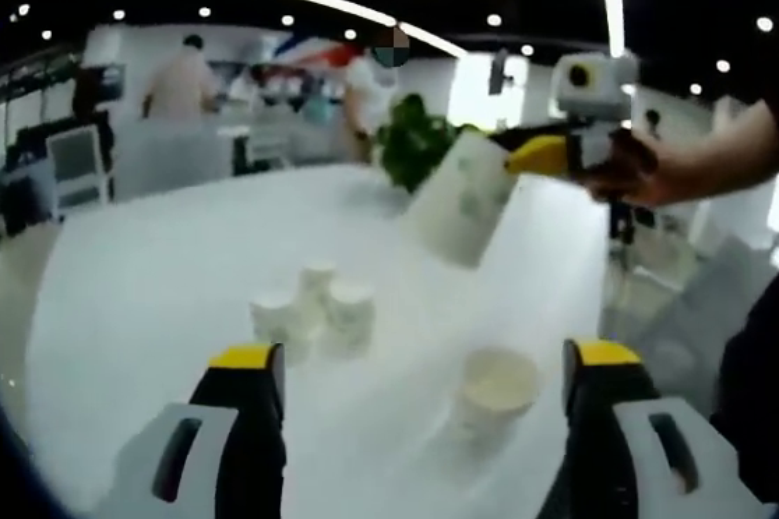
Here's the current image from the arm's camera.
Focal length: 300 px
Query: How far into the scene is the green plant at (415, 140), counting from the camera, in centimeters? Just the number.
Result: 75.3
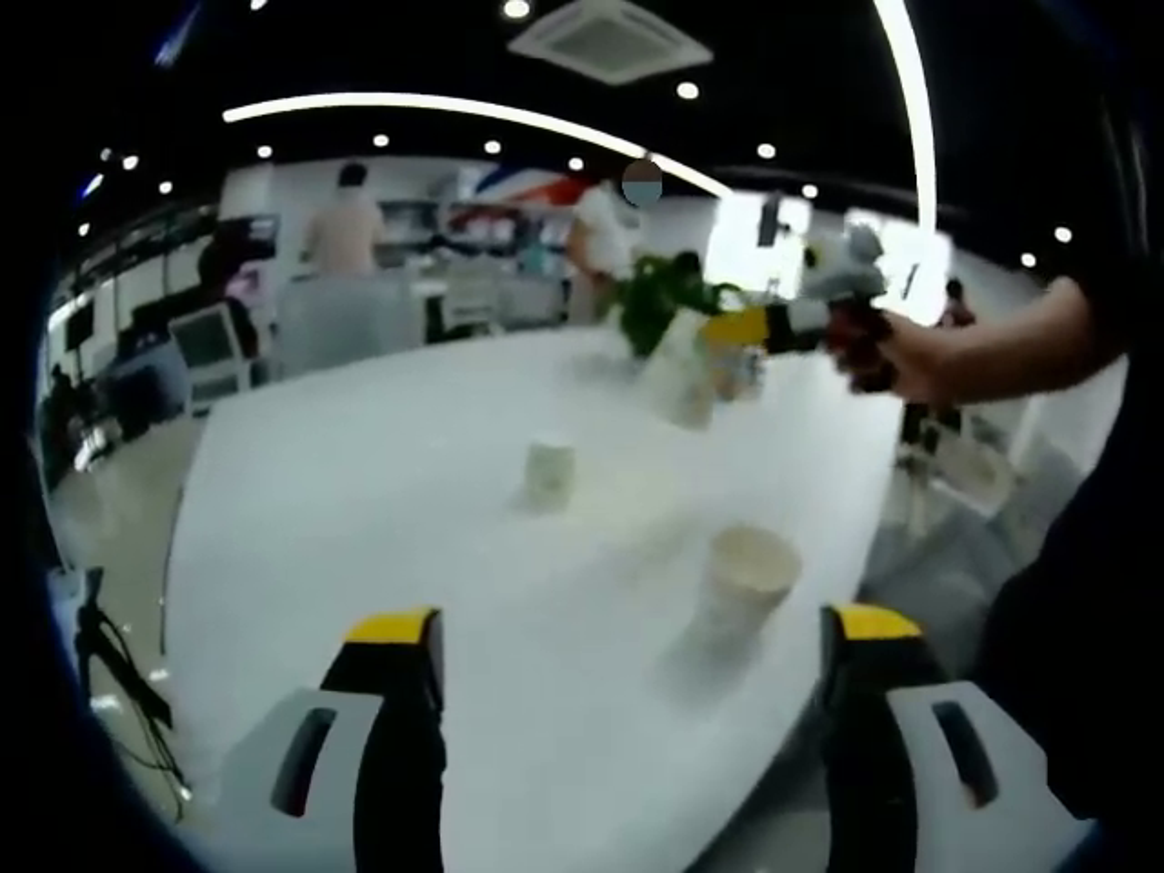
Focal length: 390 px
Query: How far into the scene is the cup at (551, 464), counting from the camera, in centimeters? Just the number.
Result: 43.0
